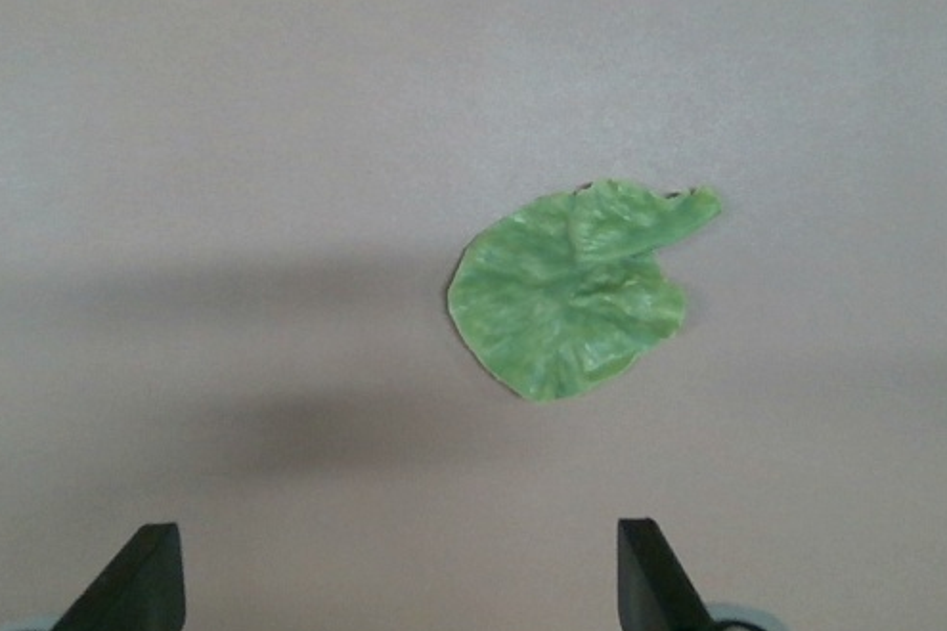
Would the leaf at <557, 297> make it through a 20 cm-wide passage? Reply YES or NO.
YES
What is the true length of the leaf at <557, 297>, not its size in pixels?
about 14.6 cm
